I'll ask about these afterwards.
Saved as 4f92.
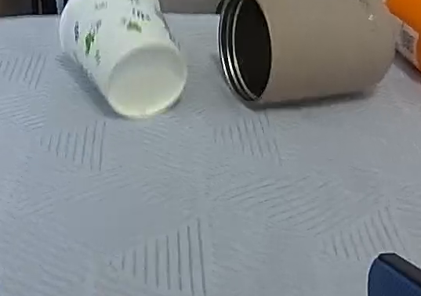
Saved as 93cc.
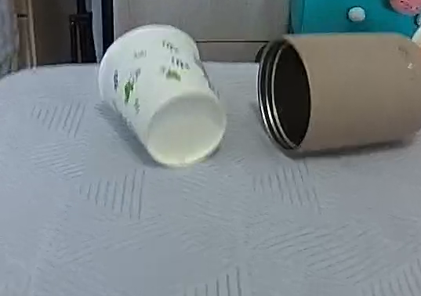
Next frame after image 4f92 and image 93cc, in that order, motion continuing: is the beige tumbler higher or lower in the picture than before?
lower
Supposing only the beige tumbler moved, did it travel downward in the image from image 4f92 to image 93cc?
yes
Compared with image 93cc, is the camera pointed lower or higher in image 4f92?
lower
